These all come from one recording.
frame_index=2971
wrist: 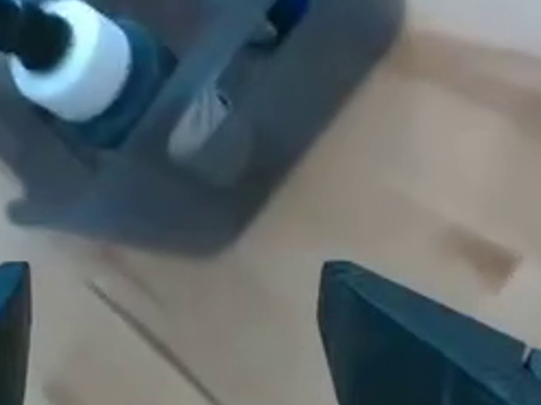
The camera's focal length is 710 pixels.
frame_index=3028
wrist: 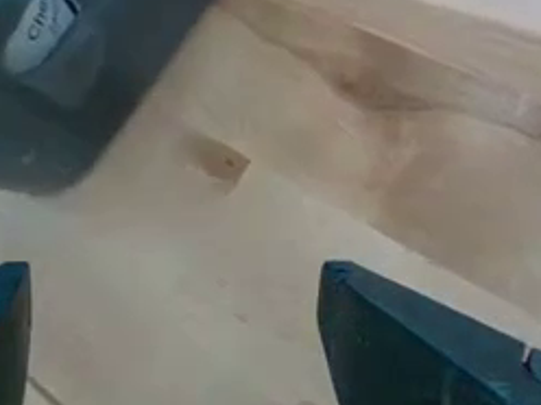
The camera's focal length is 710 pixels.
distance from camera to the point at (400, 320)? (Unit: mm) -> 89 mm
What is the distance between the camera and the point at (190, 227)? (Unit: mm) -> 195 mm
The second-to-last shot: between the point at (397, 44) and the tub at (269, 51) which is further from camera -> the point at (397, 44)
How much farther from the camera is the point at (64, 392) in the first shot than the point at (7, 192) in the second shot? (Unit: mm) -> 44 mm
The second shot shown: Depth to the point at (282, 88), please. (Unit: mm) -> 196 mm
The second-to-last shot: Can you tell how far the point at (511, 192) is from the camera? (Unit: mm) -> 212 mm
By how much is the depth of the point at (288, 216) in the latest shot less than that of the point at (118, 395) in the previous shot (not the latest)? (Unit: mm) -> 58 mm
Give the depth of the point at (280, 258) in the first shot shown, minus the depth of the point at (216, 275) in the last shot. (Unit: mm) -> 46 mm
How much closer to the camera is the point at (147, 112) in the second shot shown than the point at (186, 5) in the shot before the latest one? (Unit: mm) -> 73 mm
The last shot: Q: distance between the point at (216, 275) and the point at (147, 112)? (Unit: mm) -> 53 mm
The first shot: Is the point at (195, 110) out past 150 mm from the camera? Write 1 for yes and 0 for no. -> 1
